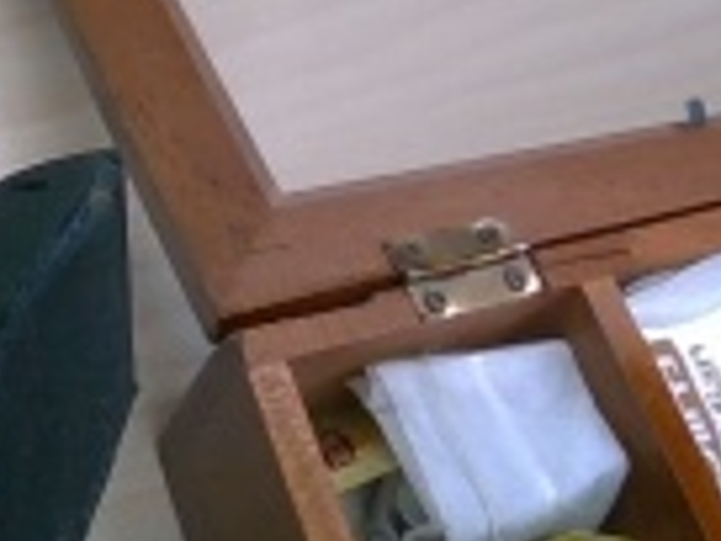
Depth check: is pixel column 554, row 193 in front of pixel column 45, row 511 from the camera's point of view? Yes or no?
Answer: No.
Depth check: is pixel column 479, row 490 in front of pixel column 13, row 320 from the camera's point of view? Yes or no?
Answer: No.
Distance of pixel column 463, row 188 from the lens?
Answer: 20.1 centimeters.
